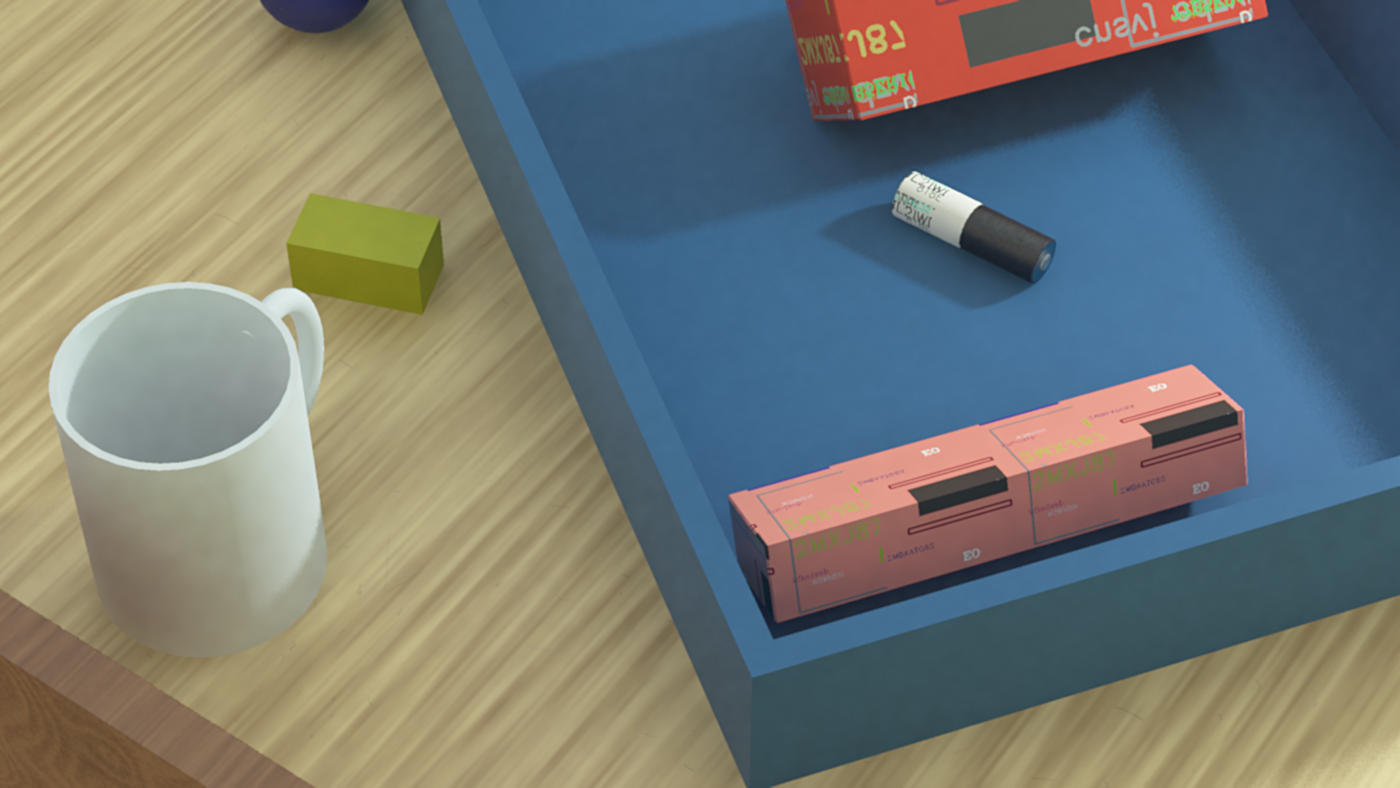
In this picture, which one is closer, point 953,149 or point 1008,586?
point 1008,586

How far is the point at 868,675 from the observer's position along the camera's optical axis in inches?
43.37

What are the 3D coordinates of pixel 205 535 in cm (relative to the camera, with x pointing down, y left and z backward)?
(5.2, 18.1, -111.7)

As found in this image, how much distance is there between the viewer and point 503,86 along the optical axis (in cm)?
127.1

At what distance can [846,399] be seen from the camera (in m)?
1.25

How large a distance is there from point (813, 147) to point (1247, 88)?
20.1 centimetres

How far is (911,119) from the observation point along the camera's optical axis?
1.36 m

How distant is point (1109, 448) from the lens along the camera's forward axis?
1.18 m

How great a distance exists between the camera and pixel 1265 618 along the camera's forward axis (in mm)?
1171

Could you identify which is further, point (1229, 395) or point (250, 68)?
point (250, 68)

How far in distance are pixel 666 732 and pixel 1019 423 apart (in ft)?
0.62

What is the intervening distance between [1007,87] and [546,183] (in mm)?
251

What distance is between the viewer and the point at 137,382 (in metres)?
1.17

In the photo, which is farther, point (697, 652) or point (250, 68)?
point (250, 68)

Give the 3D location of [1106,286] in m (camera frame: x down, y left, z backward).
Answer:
(-0.046, -0.173, -1.296)

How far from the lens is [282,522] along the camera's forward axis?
1138 millimetres

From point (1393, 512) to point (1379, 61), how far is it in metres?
0.28
